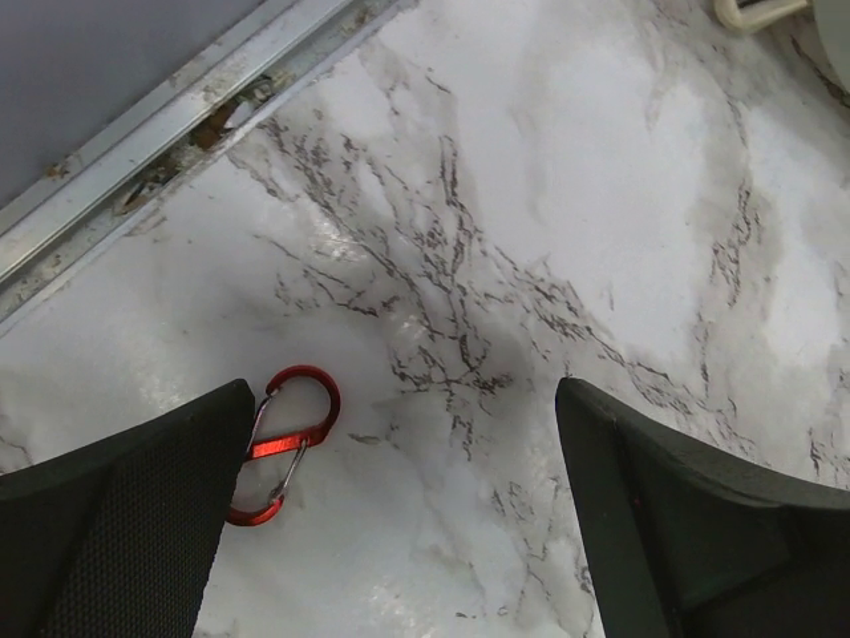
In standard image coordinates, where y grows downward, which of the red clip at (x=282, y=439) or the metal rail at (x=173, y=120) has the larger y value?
the red clip
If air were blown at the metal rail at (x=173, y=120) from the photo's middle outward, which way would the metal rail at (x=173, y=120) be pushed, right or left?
left
